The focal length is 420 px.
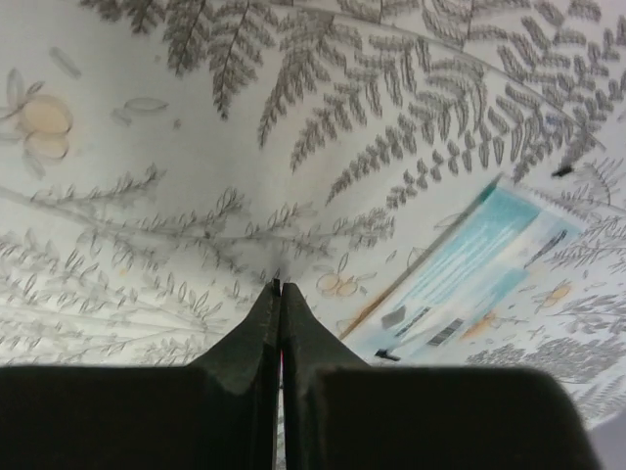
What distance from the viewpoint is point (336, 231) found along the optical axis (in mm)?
143

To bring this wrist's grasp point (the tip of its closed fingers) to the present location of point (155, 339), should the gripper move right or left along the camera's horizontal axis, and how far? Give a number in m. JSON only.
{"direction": "left", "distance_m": 0.048}

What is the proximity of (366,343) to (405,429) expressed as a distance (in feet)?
0.568

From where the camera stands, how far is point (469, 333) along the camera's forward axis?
0.221m

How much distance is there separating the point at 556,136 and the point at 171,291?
13.6cm

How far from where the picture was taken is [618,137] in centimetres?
14.9

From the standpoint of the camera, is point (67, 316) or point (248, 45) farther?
point (67, 316)

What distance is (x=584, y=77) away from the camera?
127mm

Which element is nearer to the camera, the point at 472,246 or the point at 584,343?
the point at 472,246

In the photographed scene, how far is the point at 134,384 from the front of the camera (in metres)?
0.032

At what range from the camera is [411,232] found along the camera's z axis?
0.504ft

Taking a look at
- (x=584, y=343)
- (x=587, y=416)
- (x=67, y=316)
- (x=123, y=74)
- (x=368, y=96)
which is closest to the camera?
(x=123, y=74)

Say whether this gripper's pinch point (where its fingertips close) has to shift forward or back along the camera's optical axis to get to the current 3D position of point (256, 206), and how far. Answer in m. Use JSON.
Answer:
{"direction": "back", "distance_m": 0.023}

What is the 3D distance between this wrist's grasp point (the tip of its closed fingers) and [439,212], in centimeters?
6.2

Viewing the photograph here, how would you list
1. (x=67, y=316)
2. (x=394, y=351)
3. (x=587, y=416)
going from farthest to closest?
(x=587, y=416)
(x=394, y=351)
(x=67, y=316)

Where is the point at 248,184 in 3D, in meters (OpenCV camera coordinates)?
(-0.018, -0.014, 0.120)

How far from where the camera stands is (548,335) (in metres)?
0.248

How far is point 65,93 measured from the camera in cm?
8.9

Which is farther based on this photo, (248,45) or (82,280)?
(82,280)

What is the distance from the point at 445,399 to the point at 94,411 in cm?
2.7

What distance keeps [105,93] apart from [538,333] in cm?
24.6

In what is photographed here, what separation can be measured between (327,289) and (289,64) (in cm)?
8.9

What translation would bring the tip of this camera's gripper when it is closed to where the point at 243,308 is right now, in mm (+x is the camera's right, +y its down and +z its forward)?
(-15, 8, 9)

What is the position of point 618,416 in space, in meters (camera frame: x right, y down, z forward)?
(0.298, 0.178, 0.429)

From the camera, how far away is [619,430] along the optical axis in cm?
43.4

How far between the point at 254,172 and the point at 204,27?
0.131 feet

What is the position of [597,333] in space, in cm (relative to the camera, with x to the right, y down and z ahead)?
(17.2, 6.0, 26.6)
